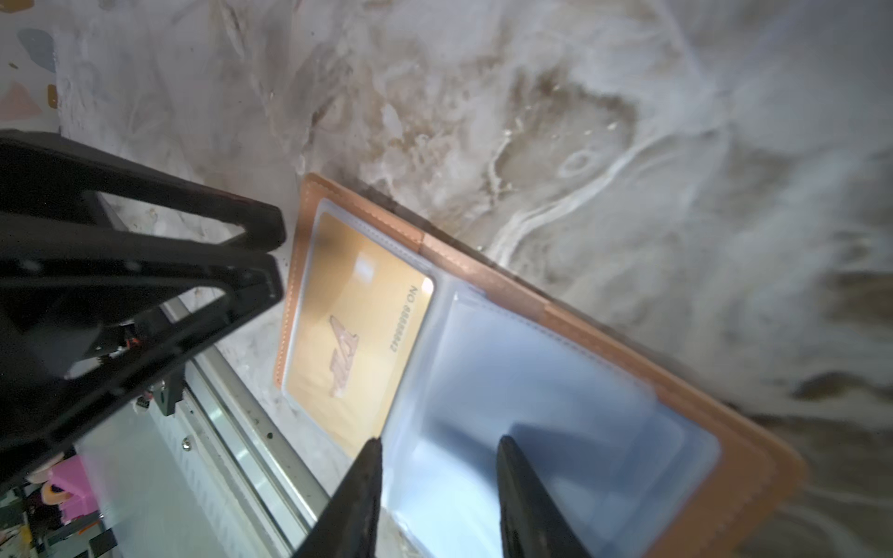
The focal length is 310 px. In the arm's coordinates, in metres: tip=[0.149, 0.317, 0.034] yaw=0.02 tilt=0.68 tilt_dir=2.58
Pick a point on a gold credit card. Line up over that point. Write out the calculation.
Gold credit card: pixel (357, 309)
Where the gripper would land: (457, 435)
Gap right in the image ~ -0.041 m
Gap up in the image ~ 0.036 m
Image right, in the arm's axes = (cos(yaw), sin(yaw)) = (cos(0.02), sin(0.02)) = (1.000, 0.020)
Image up, in the arm's axes = (-sin(yaw), cos(yaw)) = (-0.020, 1.000)
Move = gap right * image right + gap up * image up = -0.041 * (1.000, 0.020) + 0.036 * (-0.020, 1.000) = (-0.042, 0.035) m
Goal = tip + move = (0.149, 0.317) + (-0.042, 0.035) = (0.107, 0.352) m
Distance to move = sqrt((-0.042)**2 + 0.035**2) = 0.055 m
Lined up before moving (within 0.02 m)? 0.055 >= 0.02, so no
